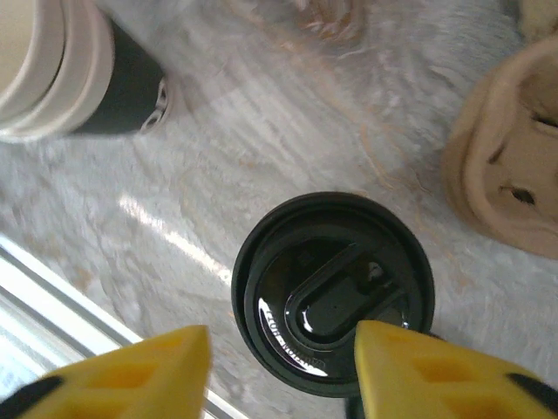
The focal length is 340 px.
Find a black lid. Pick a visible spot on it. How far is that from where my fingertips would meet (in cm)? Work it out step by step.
Where the fingertips would meet: pixel (284, 338), depth ≈ 9.3 cm
Black lid: pixel (330, 261), depth ≈ 13.2 cm
Forward = object depth − fingertip depth = 13.2 − 9.3 = 3.9 cm
Right of the fingertips ≈ 1.8 cm
Down from the fingertips ≈ -1.5 cm
Distance = √(forward² + right² + down²) = √(3.9² + 1.8² + (-1.5)²) = 4.5 cm
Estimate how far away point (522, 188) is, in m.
0.204
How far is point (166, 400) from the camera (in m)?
0.063
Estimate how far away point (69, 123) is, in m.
0.159
